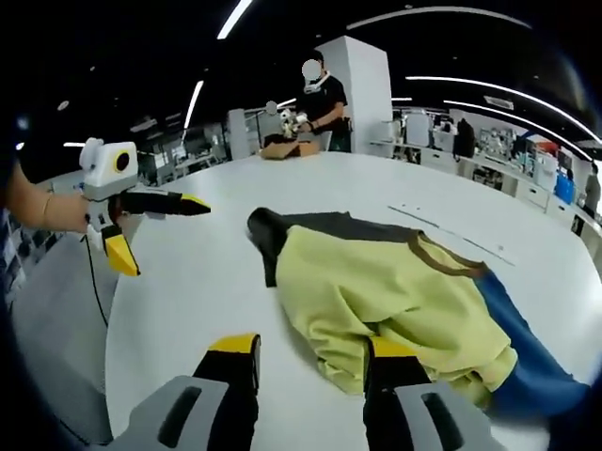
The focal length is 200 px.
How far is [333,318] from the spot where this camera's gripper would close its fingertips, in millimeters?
15

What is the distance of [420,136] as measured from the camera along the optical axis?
173.1 centimetres

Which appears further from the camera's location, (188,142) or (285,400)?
(188,142)

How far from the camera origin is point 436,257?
235 millimetres

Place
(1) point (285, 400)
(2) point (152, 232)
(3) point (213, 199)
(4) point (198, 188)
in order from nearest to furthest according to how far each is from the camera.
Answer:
(1) point (285, 400) < (2) point (152, 232) < (3) point (213, 199) < (4) point (198, 188)

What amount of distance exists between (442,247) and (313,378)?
0.25 metres

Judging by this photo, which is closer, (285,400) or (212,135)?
(285,400)

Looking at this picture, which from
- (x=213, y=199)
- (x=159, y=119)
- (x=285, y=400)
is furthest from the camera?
(x=159, y=119)

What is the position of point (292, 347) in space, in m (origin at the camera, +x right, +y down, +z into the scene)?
(-0.015, 0.091, 0.159)

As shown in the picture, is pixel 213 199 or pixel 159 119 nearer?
pixel 213 199

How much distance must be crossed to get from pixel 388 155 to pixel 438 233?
2.77 m

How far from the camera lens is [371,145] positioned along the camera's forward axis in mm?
2460

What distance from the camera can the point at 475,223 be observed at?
31.4 centimetres

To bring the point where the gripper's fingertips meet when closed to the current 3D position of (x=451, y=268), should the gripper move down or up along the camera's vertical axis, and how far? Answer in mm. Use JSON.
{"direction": "up", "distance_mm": 24}

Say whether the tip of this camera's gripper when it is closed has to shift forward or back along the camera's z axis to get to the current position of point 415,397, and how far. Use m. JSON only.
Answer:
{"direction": "back", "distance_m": 0.083}

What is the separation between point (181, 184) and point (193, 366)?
46.44 inches

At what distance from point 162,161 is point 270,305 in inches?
247.53

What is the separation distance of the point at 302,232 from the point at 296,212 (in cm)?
16.0

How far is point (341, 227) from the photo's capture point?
32.5cm

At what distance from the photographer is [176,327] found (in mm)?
175

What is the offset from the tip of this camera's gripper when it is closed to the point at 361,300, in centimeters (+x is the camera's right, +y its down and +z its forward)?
(2.7, -1.4, 1.1)

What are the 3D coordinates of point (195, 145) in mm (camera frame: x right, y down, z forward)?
(-3282, -2875, 4559)

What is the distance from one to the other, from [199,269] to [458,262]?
37.6 cm

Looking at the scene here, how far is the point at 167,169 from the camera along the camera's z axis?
437.9 centimetres

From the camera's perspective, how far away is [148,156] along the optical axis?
3.91 meters

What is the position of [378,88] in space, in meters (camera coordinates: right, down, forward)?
(1.047, -2.340, 2.177)

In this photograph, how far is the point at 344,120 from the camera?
128.3cm
